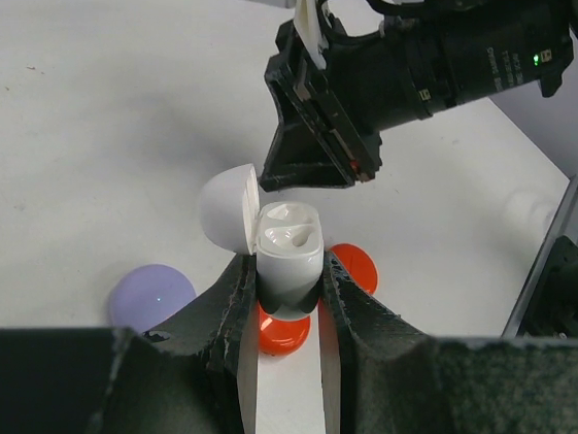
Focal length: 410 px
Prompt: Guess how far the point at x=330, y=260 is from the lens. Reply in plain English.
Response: Looks like 13.0 cm.

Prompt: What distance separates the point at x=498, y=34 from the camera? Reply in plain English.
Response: Depth: 19.3 cm.

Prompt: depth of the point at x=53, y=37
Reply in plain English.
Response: About 31.7 cm.

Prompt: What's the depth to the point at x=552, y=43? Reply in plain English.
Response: It's roughly 19.0 cm from the lens.

